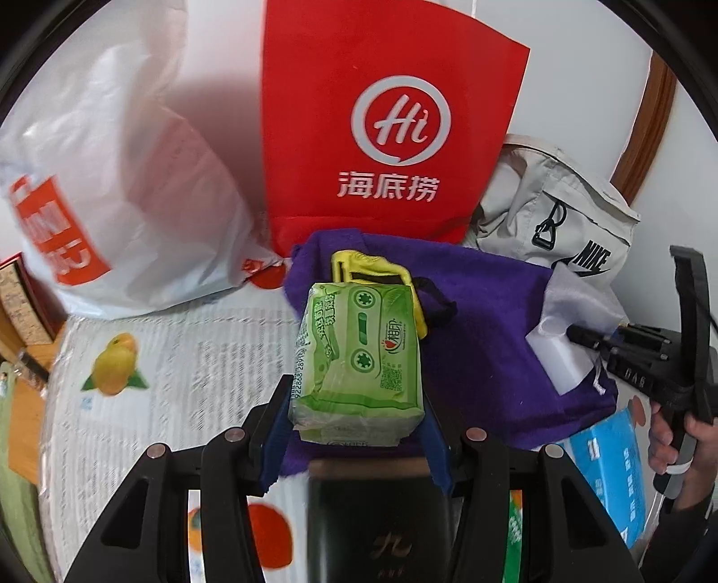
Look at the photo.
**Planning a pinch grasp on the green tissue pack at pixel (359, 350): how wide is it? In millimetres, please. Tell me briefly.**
Roughly 49 millimeters.

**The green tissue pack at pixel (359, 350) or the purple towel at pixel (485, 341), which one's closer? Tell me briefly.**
The green tissue pack, it seems.

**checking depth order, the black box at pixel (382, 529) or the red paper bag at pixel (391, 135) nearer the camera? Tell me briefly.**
The black box.

